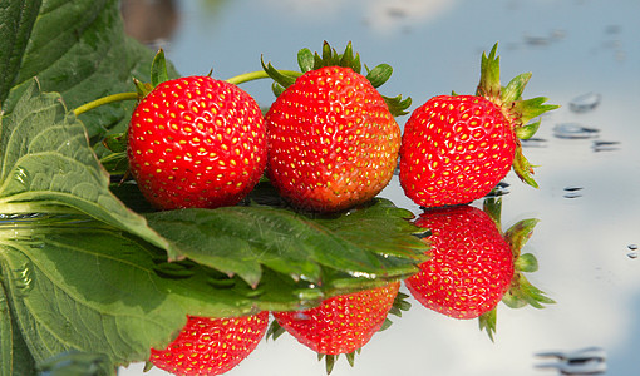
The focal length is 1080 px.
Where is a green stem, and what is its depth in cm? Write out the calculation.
Position in the image: (257, 77)
Opposite edges: (226, 80), (301, 73)
Span in pixels = sqrt((301 - 226)**2 + (80 - 73)**2) = 75 px
Real span ~ 1.9 cm
Depth = focal length * real span / span in pixels = 1080 * 1.9 / 75 = 27.4 cm
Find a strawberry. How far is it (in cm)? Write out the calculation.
Position in the image: (331, 133)
Opposite edges: (325, 211), (349, 44)
Span in pixels = sqrt((349 - 325)**2 + (211 - 44)**2) = 169 px
Real span ~ 3.9 cm
Depth = focal length * real span / span in pixels = 1080 * 3.9 / 169 = 24.9 cm
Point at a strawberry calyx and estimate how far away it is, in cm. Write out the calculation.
Position in the image: (341, 62)
Opposite edges: (261, 58), (410, 98)
Span in pixels = sqrt((410 - 261)**2 + (98 - 58)**2) = 154 px
Real span ~ 3.7 cm
Depth = focal length * real span / span in pixels = 1080 * 3.7 / 154 = 25.9 cm
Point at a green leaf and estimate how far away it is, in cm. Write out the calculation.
Position in the image: (293, 241)
Opposite edges: (149, 223), (423, 248)
Span in pixels = sqrt((423 - 149)**2 + (248 - 223)**2) = 275 px
Real span ~ 5.5 cm
Depth = focal length * real span / span in pixels = 1080 * 5.5 / 275 = 21.6 cm
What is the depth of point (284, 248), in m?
0.21
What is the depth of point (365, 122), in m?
0.25
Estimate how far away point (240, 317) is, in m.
0.22
